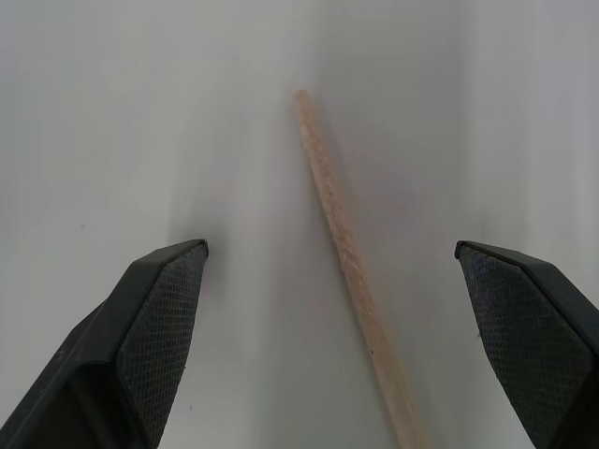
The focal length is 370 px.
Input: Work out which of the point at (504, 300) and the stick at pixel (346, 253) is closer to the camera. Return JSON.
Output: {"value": "point at (504, 300)"}
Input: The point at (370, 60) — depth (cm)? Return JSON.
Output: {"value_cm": 11.6}
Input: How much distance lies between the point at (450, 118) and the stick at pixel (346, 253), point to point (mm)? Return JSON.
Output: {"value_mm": 57}
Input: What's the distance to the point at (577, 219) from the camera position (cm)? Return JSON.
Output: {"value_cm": 12.2}
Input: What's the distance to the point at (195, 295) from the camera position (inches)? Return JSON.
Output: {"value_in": 3.6}
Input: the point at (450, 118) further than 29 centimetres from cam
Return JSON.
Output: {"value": false}
